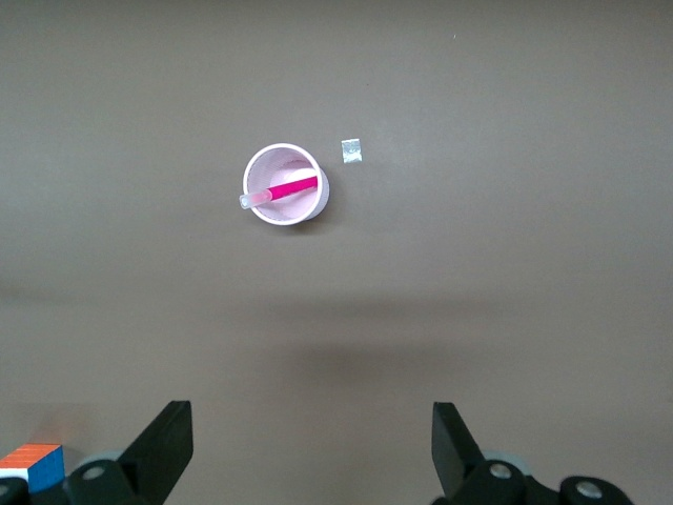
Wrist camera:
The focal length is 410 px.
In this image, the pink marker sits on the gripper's left.
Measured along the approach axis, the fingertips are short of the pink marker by 29.4 centimetres.
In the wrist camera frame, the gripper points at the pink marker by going up.
